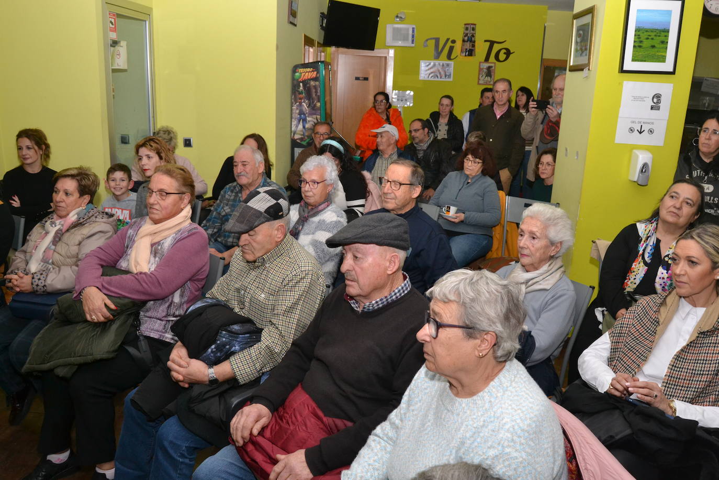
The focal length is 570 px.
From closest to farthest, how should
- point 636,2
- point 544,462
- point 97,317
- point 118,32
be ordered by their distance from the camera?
point 544,462, point 97,317, point 636,2, point 118,32

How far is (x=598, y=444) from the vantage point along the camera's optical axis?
144cm

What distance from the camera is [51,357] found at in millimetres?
2447

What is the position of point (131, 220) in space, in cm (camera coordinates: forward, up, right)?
(389, 13, -156)

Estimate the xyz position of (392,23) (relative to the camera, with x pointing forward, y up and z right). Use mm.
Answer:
(9000, 3424, 526)

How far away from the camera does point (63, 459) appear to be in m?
2.54

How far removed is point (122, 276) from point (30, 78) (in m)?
3.30

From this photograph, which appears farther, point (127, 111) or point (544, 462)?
point (127, 111)

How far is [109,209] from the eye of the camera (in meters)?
3.95

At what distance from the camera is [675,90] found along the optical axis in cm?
392

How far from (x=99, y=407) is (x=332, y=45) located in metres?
6.75

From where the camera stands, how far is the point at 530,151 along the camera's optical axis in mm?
6910

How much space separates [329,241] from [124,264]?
1309 millimetres

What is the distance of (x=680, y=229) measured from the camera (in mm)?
2836

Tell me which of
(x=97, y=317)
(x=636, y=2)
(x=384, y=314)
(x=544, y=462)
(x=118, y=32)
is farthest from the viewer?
(x=118, y=32)

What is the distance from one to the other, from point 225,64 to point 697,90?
4.73 m

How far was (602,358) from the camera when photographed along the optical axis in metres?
2.24

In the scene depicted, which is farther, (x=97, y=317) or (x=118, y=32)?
(x=118, y=32)

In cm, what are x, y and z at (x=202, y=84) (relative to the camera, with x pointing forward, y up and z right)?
(582, 159, -160)

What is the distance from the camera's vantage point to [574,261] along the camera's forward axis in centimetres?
426

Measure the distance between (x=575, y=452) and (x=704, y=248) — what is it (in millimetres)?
1111

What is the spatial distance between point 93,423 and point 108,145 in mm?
3199

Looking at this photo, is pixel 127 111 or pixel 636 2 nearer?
pixel 636 2
